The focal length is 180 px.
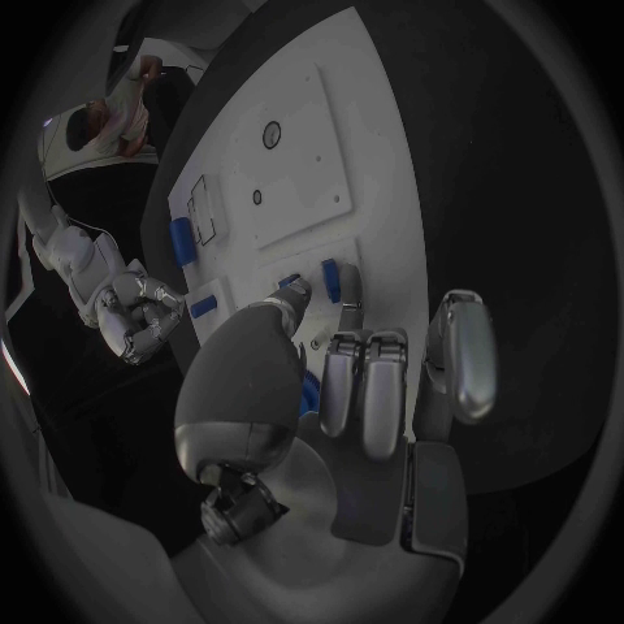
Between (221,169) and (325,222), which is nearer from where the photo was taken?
(325,222)

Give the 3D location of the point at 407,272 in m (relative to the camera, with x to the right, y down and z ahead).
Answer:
(0.072, -0.025, 0.123)

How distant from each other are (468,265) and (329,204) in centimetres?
11.5

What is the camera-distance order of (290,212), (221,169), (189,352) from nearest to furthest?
(290,212)
(221,169)
(189,352)

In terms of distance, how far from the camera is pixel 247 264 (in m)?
0.195

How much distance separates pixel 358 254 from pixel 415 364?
3.69 inches

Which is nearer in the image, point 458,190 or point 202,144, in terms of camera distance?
point 458,190

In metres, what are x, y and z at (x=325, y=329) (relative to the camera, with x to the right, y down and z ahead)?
(0.011, 0.013, 0.170)

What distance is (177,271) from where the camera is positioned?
1.031ft

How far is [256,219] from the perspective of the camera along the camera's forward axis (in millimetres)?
161

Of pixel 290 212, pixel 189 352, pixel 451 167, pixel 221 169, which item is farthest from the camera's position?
pixel 189 352

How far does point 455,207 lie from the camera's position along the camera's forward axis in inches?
3.75

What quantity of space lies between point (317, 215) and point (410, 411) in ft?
0.574

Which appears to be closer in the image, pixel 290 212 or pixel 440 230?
pixel 440 230

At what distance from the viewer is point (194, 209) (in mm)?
198

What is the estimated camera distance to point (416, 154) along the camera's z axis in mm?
97

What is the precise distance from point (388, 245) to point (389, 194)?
0.031 meters

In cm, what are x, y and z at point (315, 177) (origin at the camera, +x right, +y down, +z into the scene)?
(0.0, -8.6, 12.4)

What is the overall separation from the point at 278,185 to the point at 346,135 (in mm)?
67

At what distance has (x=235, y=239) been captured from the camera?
0.193 m

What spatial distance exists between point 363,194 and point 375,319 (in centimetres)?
8.3

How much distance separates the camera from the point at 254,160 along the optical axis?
142 millimetres

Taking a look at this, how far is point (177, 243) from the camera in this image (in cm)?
21.4
